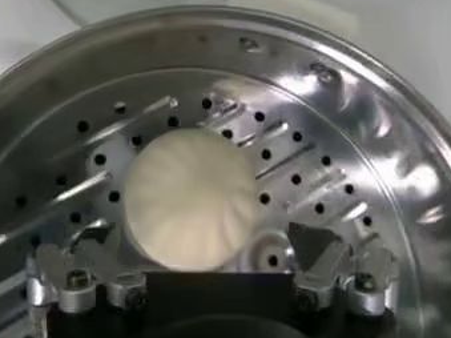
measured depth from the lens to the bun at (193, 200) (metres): 0.216
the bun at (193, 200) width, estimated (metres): 0.072
